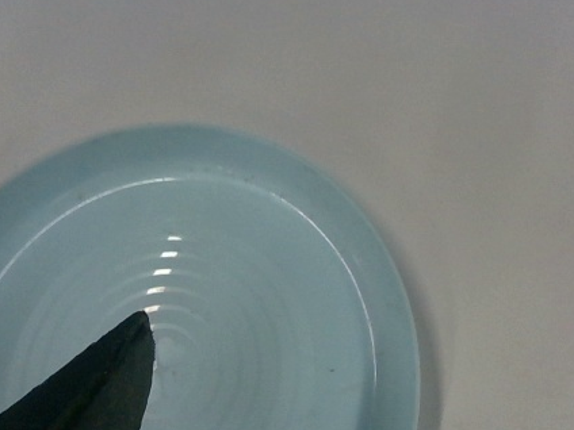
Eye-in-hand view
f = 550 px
Are the gripper fingertips closer than 0.2 metres to the blue tray near (178,336)?
yes
